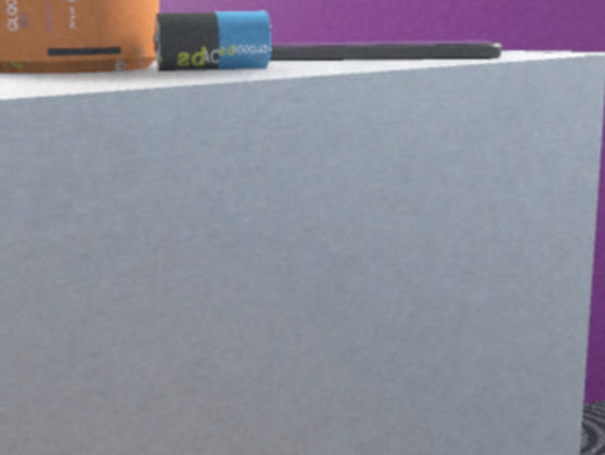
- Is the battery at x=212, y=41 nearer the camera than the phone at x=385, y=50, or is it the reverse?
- The battery
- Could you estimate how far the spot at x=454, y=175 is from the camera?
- Roughly 452 mm
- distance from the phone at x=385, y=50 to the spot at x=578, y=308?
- Roughly 196 mm
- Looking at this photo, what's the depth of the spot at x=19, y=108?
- Roughly 280 mm
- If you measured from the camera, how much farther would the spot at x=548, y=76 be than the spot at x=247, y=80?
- Roughly 153 mm
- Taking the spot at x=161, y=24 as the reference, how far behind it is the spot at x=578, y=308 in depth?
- Roughly 160 mm
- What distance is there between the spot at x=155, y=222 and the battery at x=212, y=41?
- Roughly 115 mm
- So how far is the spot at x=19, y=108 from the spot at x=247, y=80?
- Roughly 96 mm
